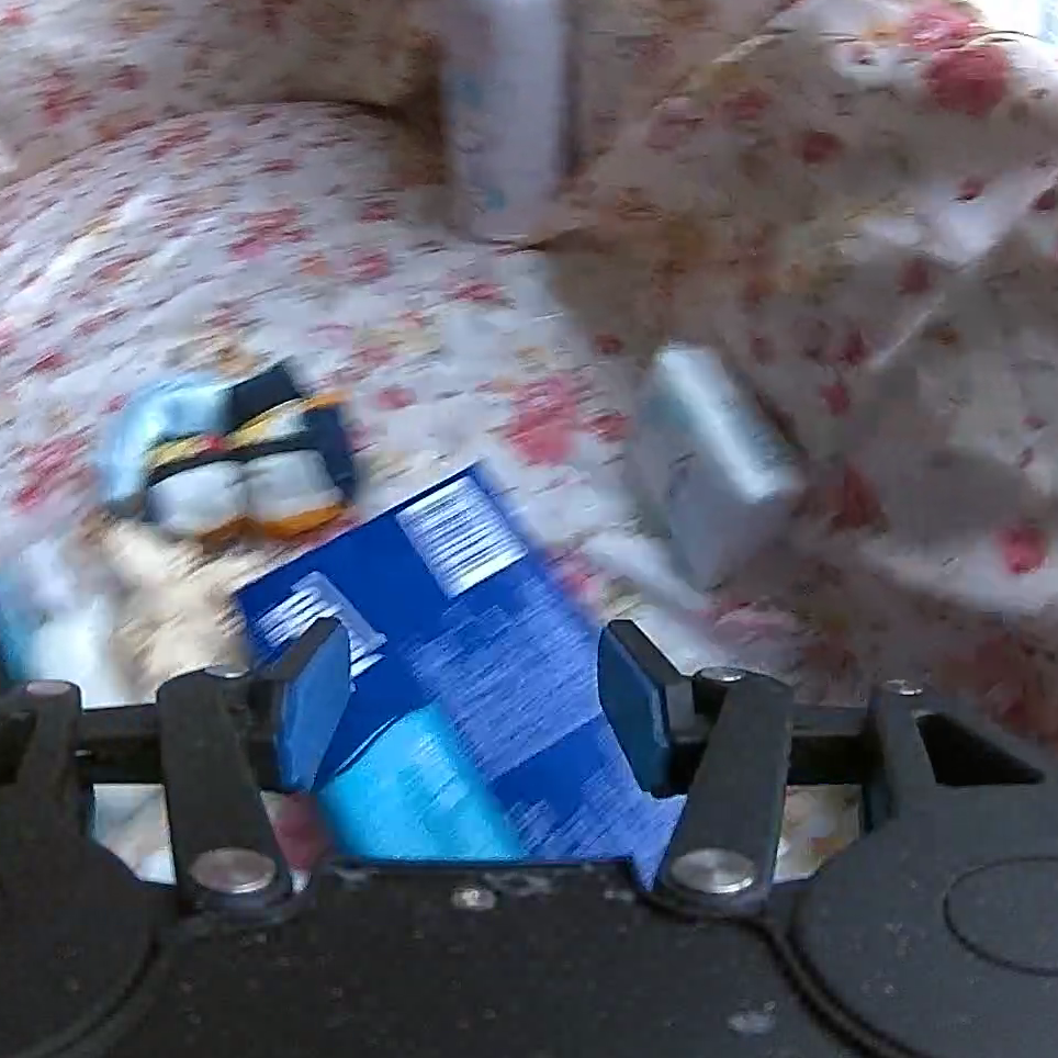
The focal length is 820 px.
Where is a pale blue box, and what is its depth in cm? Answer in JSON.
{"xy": [713, 459], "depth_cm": 26.4}
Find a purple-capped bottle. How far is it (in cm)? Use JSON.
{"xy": [506, 55], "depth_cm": 36.0}
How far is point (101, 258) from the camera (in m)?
0.50
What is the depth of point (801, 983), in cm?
4.3
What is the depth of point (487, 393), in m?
0.36
